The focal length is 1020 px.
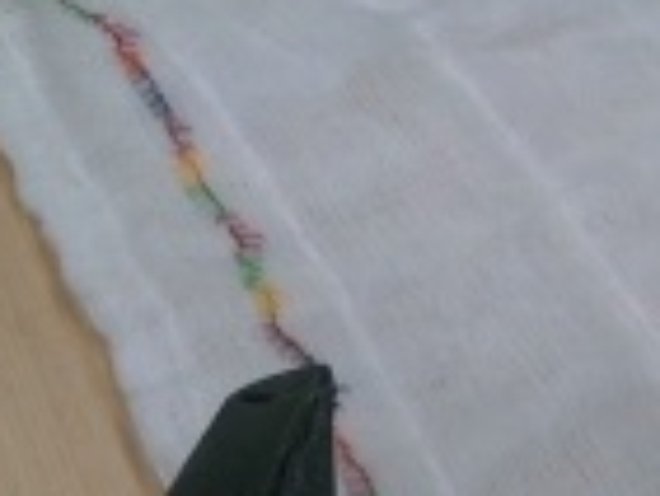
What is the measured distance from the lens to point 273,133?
21.8cm

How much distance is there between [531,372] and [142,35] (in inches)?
4.61

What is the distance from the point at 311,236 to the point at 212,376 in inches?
1.40

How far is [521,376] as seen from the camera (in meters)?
0.179

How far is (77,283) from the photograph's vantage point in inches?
7.70

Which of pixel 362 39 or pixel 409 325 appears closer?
pixel 409 325

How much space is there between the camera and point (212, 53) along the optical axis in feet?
0.763

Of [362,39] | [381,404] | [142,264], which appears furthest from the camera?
[362,39]

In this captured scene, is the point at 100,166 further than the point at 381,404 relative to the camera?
Yes

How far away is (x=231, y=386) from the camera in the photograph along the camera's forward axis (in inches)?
7.10

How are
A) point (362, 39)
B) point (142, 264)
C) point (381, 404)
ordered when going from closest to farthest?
point (381, 404) < point (142, 264) < point (362, 39)

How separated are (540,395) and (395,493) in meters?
0.032

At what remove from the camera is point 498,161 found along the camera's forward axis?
0.692ft

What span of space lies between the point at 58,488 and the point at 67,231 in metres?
0.054

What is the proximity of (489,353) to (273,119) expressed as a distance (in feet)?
0.234

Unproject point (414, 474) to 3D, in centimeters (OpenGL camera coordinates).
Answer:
(1.4, -3.8, -16.8)

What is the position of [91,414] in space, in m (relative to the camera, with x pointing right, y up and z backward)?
(-0.040, -0.029, -0.178)

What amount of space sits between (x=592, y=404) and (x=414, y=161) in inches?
2.56

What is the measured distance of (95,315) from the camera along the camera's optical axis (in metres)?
0.190

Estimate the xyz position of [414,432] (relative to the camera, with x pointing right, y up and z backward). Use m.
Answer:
(0.015, -0.032, -0.173)

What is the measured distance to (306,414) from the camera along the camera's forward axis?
3.59 inches

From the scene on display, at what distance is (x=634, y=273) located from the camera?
19.2cm

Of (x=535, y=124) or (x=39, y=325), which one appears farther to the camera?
(x=535, y=124)
